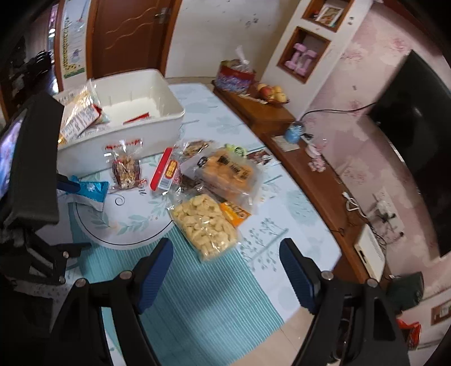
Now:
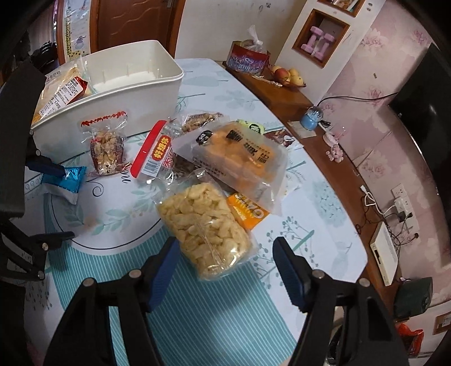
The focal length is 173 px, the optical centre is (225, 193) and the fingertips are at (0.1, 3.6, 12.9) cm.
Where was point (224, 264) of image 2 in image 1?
[219, 248]
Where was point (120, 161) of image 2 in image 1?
[138, 178]
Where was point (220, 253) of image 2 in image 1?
[216, 241]
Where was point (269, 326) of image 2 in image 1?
[256, 301]
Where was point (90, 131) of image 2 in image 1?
[112, 153]
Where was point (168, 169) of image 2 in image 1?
[177, 185]
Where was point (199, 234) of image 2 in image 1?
[202, 229]
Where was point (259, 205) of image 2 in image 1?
[242, 209]
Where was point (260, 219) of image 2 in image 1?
[243, 219]
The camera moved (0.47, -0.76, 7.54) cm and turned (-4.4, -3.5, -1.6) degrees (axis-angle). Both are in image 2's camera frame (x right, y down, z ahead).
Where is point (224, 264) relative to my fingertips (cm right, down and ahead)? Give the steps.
In image 1: (219, 248)
Lens distortion: small
Without the rotation = (219, 248) rotated by (4.4, 3.5, 1.6) degrees = (228, 234)
Parallax in y = 234 − 264 = -30 px
Pixels from centre = 234 − 193 = 41 px
Depth = (focal length × move down − pixels from centre × move ahead) / parallax = (173 × (-0.76) − 41 × 7.54) / (-30) = (-131.48 − 309.14) / (-30) = -440.62 / (-30) = 14.7 cm
Right of the camera ≈ -0.1 cm
Down from the camera ≈ 6.4 cm
From the fingertips = (right, down, depth) − fingertips = (-0.1, 6.4, 14.7) − (0.1, 3.6, 12.9) = (-0.2, 2.8, 1.8) cm
Between the fingers? no
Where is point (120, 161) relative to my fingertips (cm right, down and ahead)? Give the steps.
In image 1: (138, 178)
Lens distortion: too large to triangulate
Depth by eye ≈ 17.8 cm
Right of the camera ≈ -12.7 cm
Down from the camera ≈ -3.9 cm
From the fingertips = (right, down, depth) − fingertips = (-12.7, -3.9, 17.8) − (0.1, 3.6, 12.9) = (-12.8, -7.5, 4.9) cm
Between the fingers? no
